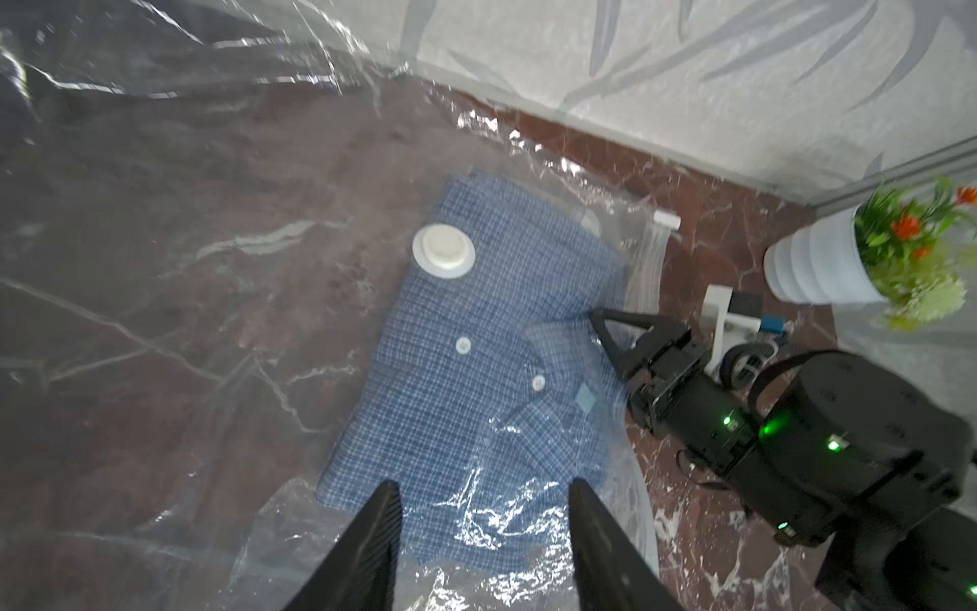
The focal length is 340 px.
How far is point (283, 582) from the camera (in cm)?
24.5
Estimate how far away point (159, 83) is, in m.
0.267
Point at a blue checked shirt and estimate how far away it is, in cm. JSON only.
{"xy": [483, 444], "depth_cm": 27.0}
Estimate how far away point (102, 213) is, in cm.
24.1
